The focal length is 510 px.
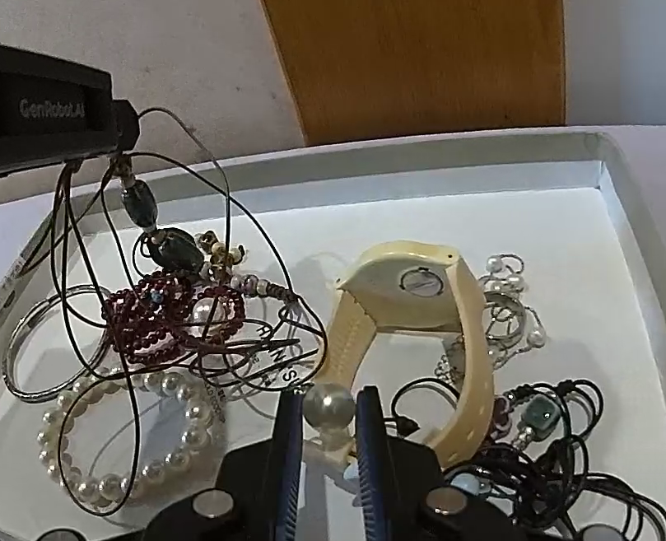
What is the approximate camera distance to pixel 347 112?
315mm

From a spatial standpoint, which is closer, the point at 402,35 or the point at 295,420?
the point at 295,420

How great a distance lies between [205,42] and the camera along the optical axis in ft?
1.007

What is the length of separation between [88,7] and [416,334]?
1.010 feet

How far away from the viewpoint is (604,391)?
0.157 meters

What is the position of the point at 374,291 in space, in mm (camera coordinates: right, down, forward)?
(15, 8, 184)

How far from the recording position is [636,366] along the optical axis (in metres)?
0.159

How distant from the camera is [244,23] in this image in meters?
0.294

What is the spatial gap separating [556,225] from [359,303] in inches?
4.10

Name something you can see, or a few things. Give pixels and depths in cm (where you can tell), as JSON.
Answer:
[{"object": "pearl bracelet", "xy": [132, 443]}, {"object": "silver bangle", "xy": [41, 352]}, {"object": "cream watch", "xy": [412, 311], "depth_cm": 18.6}, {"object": "grey pearl bead", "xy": [328, 408], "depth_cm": 12.9}, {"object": "dark red bead strand", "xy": [156, 315]}]

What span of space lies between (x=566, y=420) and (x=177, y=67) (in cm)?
31.8

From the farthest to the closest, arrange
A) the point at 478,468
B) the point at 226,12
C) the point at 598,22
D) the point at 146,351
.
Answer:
1. the point at 226,12
2. the point at 598,22
3. the point at 146,351
4. the point at 478,468

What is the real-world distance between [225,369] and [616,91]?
0.287 m

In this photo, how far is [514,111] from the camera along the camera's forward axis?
292mm

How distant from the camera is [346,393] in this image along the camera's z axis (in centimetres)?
13.2

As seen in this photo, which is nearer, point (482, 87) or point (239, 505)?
point (239, 505)

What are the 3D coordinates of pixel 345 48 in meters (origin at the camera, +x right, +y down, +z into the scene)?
(0.007, -0.133, 0.283)

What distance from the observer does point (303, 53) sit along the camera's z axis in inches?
11.41
